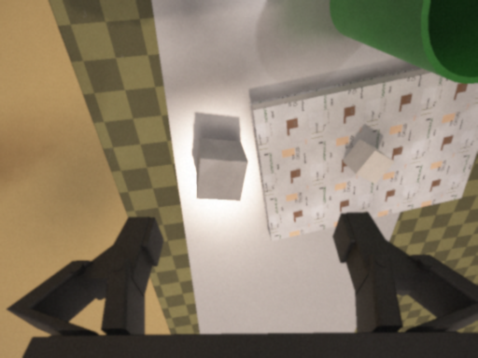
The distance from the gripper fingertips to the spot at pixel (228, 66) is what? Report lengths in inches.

5.8 inches

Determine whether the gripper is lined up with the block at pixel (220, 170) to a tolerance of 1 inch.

Nope

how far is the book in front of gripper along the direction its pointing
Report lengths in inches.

5.4 inches

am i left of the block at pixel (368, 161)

Yep

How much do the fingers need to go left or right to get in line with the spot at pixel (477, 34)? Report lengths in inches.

Right 5.0 inches

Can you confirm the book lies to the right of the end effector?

Yep

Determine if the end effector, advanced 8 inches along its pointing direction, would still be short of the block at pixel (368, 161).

Nope

